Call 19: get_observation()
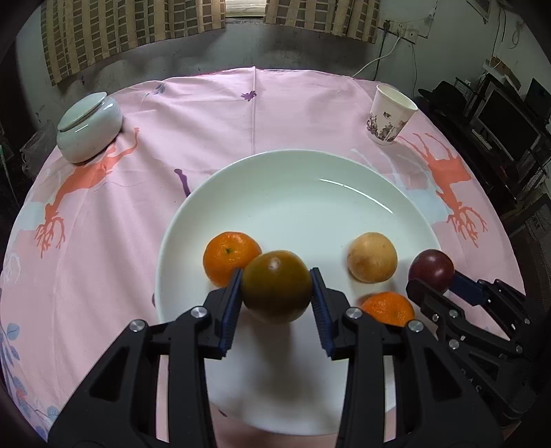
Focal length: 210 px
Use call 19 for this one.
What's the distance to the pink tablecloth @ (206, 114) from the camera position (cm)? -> 29.8
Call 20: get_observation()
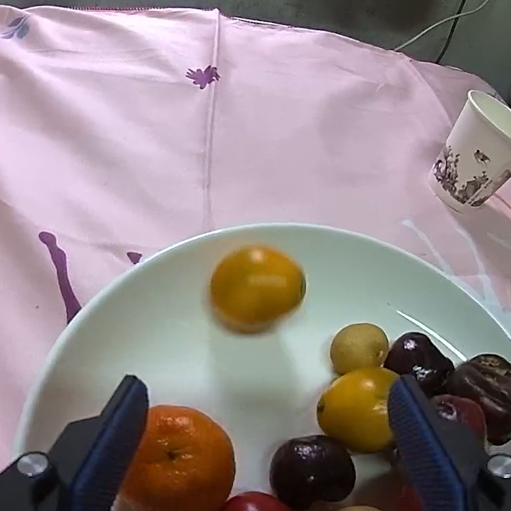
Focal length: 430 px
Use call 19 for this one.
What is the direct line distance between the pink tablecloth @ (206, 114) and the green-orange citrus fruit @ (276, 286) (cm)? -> 30.6
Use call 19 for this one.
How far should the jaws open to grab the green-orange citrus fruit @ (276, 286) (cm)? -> 3.6
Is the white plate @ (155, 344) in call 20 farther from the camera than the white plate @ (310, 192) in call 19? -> Nope
